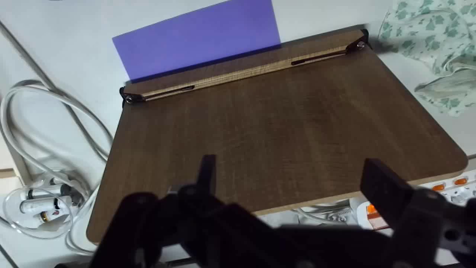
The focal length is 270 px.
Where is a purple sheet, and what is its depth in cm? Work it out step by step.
Location: (228, 29)
Endpoints: (119, 56), (274, 17)
Apparent span = sqrt((274 - 119)^2 + (56 - 17)^2) = 160 px
Actual span ≈ 26.1 cm
Distance = focal length * actual span / apparent span = 270 * 26.1 / 160 = 44.0 cm
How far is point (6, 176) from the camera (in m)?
0.517
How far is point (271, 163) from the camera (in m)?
0.309
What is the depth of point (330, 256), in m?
0.083
